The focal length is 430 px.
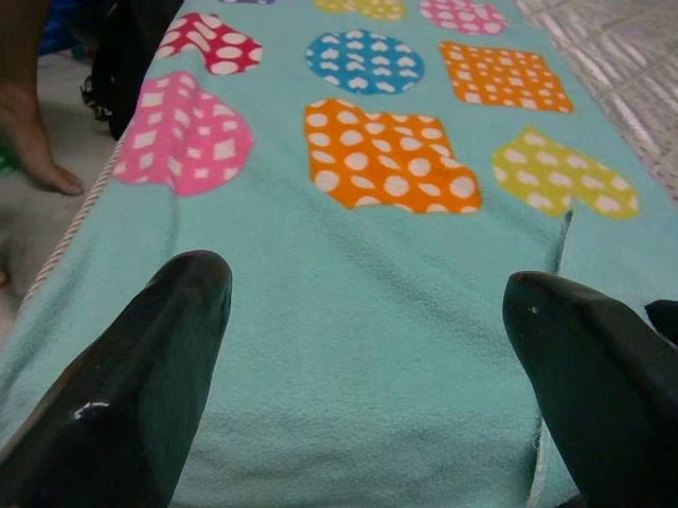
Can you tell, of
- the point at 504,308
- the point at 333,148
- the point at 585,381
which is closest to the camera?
the point at 585,381

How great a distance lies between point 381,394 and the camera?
0.222 m

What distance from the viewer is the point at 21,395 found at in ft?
0.647

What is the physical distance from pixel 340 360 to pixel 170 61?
316mm

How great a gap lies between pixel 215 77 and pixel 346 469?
0.350m

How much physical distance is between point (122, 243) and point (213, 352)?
202 millimetres

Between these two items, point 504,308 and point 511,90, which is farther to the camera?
point 511,90

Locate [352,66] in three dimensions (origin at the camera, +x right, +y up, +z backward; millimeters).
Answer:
(8, 196, -452)

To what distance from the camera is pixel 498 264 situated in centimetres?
29.1

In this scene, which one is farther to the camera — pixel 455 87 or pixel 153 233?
pixel 455 87

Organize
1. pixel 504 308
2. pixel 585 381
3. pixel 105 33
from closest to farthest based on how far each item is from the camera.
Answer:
pixel 585 381 → pixel 504 308 → pixel 105 33

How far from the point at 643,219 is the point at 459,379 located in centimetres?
23.8

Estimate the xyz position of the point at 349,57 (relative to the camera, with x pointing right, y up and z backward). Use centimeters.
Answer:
(0.5, 21.0, -46.3)

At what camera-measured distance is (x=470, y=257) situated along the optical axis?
292 millimetres

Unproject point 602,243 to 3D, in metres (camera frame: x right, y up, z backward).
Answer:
(0.188, 0.007, -0.315)

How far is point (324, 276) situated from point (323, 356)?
0.053 metres

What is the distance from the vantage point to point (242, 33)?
466 millimetres

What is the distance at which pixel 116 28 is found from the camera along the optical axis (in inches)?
31.84

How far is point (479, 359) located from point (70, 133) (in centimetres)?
101.5

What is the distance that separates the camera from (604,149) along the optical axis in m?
0.415

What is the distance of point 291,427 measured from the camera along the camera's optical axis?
0.209m

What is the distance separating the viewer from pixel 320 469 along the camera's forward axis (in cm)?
21.2
